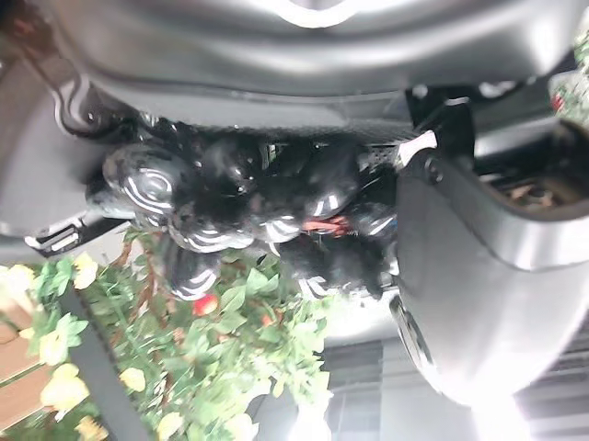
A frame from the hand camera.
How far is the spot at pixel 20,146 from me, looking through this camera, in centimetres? 8.3 centimetres, roughly.
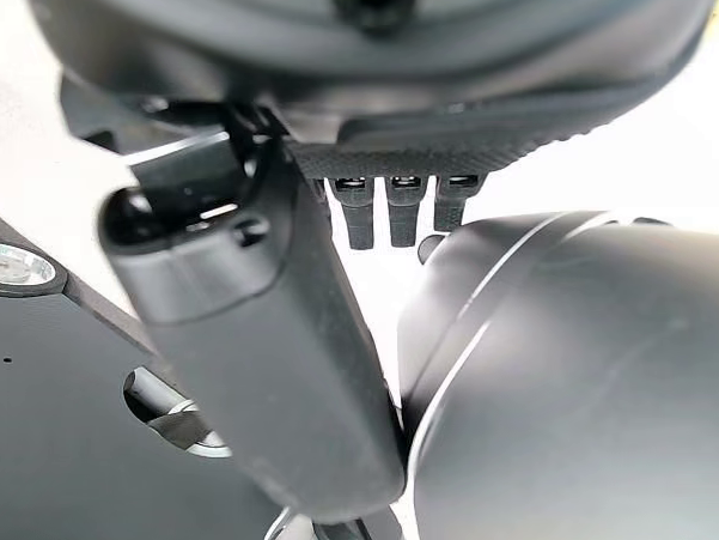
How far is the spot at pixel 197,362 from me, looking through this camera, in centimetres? 6.3 centimetres, roughly.
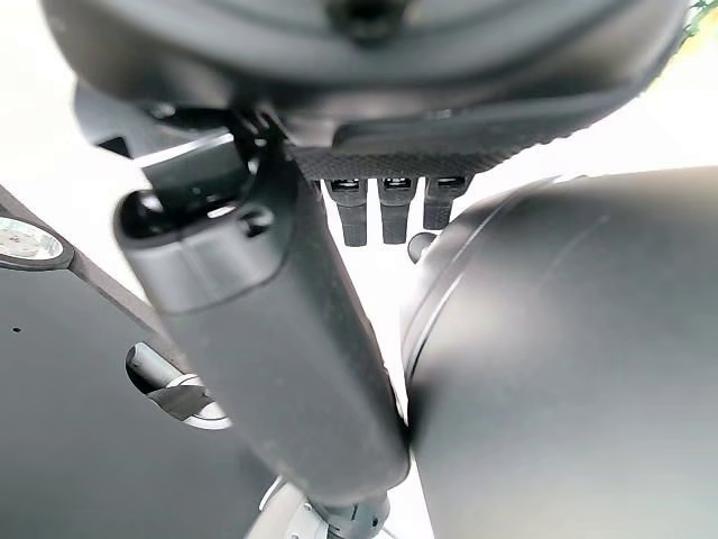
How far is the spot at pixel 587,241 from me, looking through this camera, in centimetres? 6.7 centimetres, roughly.
